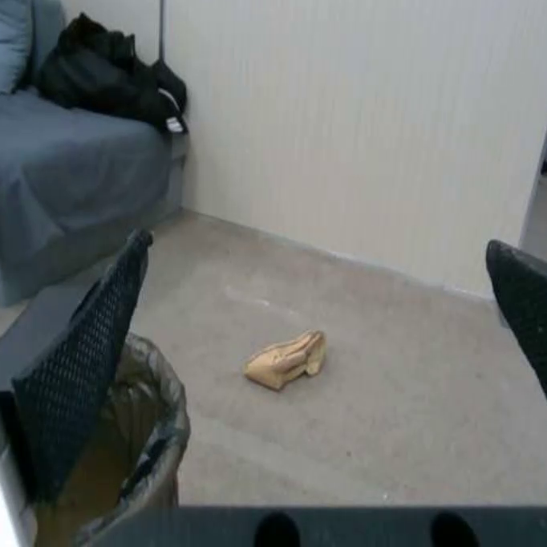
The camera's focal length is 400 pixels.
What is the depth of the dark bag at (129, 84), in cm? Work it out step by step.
Actual span ≈ 48.7 cm
Edges: (52, 50), (184, 109)
Span in pixels = √((184 − 52)² + (109 − 50)²) = 145 px
Depth = focal length × actual span ÷ span in pixels = 400 × 48.7 ÷ 145 = 134.3 cm
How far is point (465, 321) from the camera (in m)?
1.210
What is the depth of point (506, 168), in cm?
124.8
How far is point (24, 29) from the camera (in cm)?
137.6
